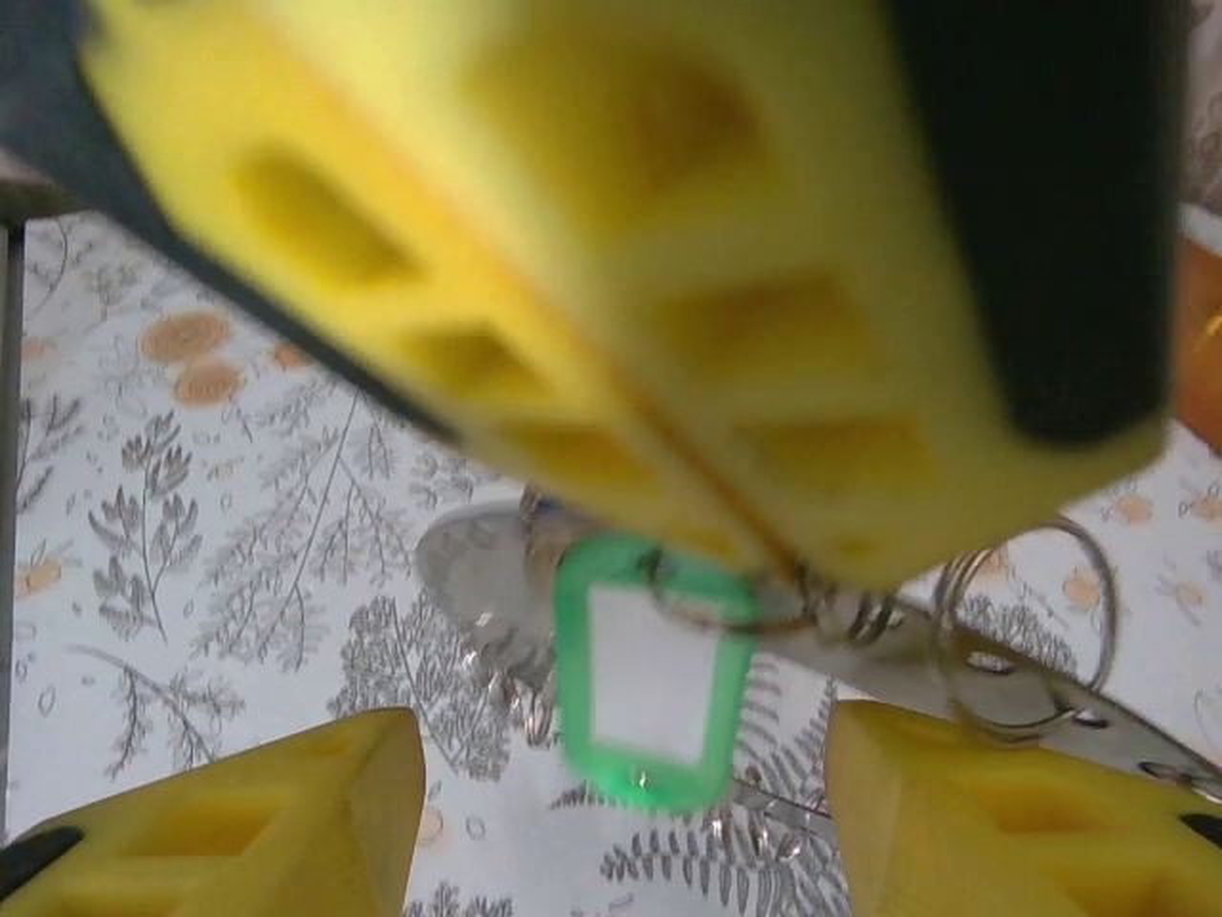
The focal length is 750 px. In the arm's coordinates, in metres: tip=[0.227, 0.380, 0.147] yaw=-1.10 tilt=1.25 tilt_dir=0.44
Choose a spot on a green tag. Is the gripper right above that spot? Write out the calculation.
Green tag: at (634, 753)
Going straight down, the gripper lands at: (626, 742)
Error right in the image ≈ 0.002 m
Error up in the image ≈ 0.004 m
Image right, in the arm's axes = (cos(yaw), sin(yaw)) = (cos(-1.10), sin(-1.10)) = (0.454, -0.891)
Image up, in the arm's axes = (-sin(yaw), cos(yaw)) = (0.891, 0.454)
Move = error right * image right + error up * image up = 0.002 * (0.454, -0.891) + 0.004 * (0.891, 0.454) = (0.004, 0.000) m
Target = tip + move = (0.227, 0.380) + (0.004, 0.000) = (0.231, 0.380) m
Length of the move = sqrt(0.004^2 + 0.000^2) = 0.004 m
Lined up (within 0.02 m)? 0.004 < 0.02, so yes
